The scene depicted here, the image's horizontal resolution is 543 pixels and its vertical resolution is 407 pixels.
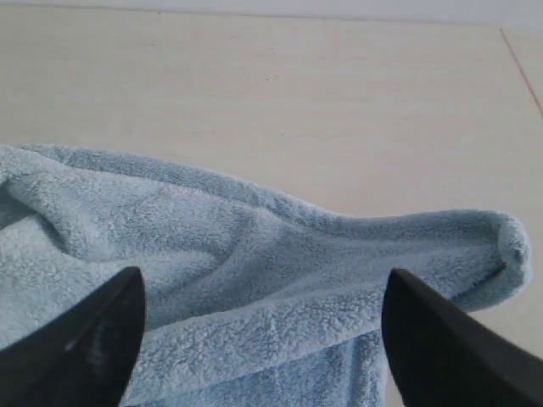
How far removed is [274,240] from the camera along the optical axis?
30.4 cm

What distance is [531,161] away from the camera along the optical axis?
0.365 m

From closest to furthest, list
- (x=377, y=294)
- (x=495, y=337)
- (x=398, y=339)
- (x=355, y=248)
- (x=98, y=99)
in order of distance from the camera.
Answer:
(x=495, y=337) < (x=398, y=339) < (x=377, y=294) < (x=355, y=248) < (x=98, y=99)

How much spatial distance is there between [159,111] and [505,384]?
0.347m

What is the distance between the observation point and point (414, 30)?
45.9 cm

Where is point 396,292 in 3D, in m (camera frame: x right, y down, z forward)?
(0.033, 0.028, 0.109)

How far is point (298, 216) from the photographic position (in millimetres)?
318

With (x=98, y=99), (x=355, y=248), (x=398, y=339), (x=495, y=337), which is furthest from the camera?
(x=98, y=99)

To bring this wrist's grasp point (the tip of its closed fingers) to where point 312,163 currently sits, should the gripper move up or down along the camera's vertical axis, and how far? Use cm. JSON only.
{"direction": "up", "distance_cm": 5.0}

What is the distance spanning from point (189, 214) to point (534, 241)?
0.263 metres

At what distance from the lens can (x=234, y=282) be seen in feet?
0.927

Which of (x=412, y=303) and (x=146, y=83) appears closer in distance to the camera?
(x=412, y=303)

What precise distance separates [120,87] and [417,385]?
14.12 inches

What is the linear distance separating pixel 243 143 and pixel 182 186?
0.064 metres

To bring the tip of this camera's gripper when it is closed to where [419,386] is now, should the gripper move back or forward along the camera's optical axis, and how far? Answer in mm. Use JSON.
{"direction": "back", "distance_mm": 24}

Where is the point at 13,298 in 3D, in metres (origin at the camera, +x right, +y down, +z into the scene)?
(-0.168, 0.074, 0.275)

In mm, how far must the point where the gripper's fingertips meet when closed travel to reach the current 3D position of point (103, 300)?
46

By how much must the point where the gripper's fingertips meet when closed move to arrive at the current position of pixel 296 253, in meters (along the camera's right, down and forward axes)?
(0.019, 0.017, 0.178)

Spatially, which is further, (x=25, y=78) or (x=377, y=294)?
(x=25, y=78)

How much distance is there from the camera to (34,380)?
6.4cm

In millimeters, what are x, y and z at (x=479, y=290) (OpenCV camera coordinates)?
(122, 61, 246)

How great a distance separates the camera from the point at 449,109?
0.394 m

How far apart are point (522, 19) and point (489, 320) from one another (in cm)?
35.0

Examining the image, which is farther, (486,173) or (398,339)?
(486,173)

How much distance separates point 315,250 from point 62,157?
0.700ft

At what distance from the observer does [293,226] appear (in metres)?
0.313

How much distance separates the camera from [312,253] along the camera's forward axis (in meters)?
0.298
